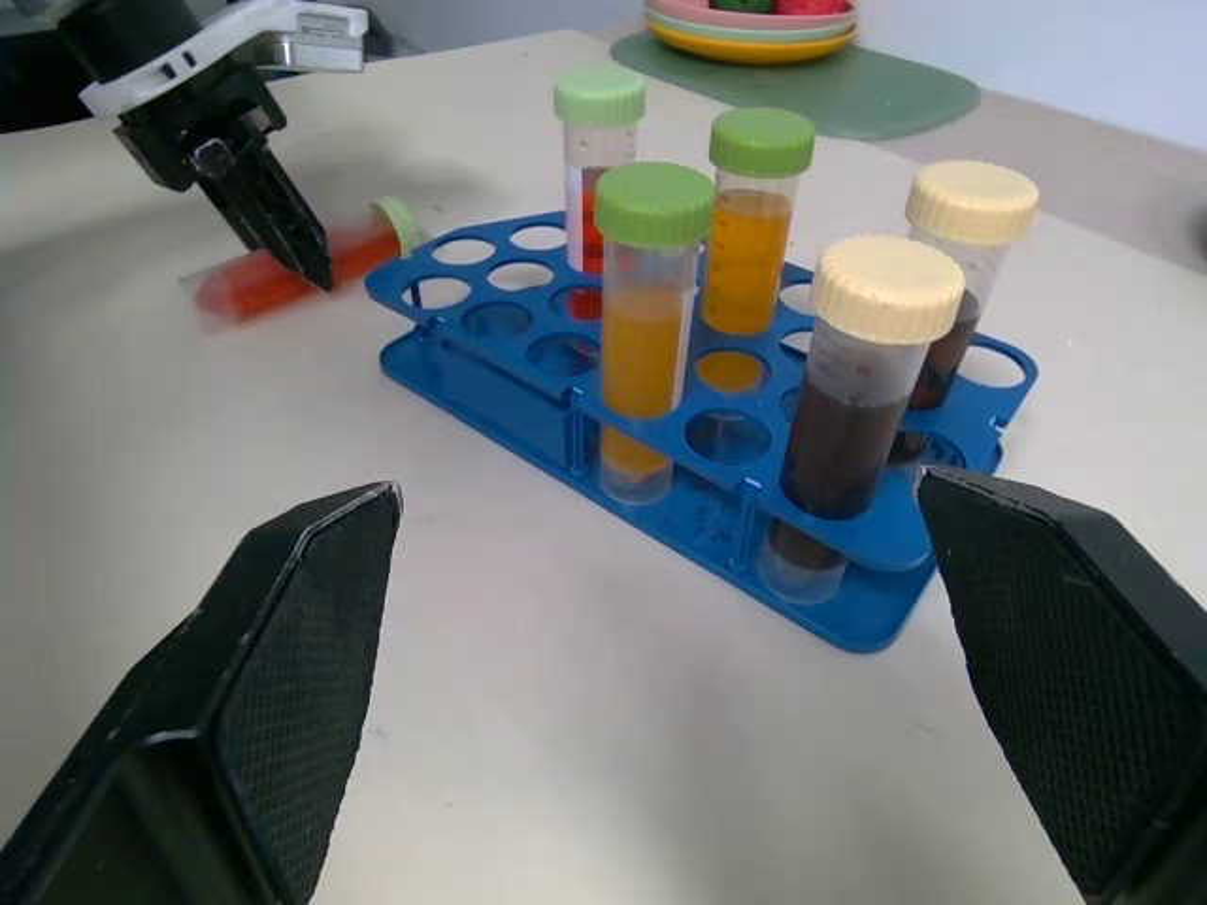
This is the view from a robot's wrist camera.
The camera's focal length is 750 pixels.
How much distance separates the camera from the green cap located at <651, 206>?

0.196m, roughly.

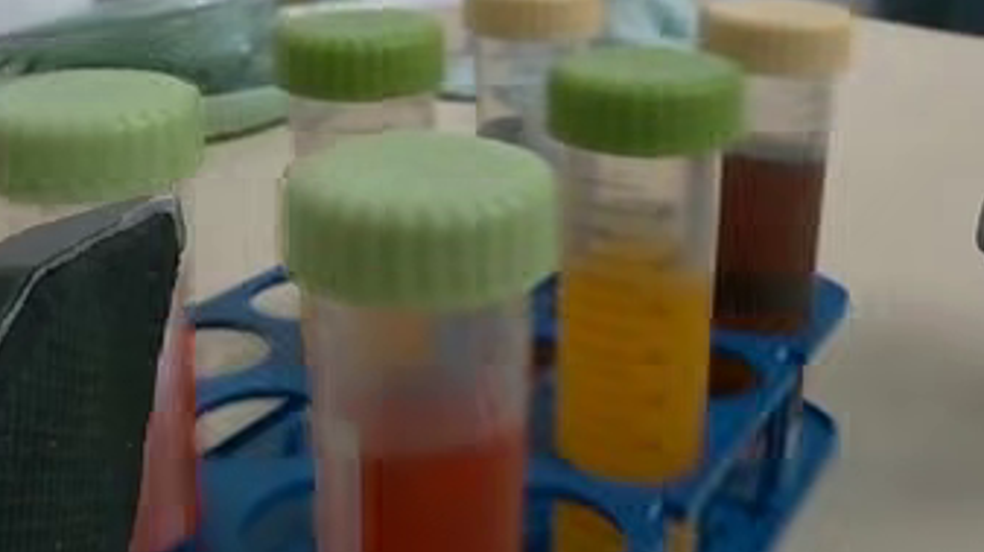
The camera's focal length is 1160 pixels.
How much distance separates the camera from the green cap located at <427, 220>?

0.133m, roughly.

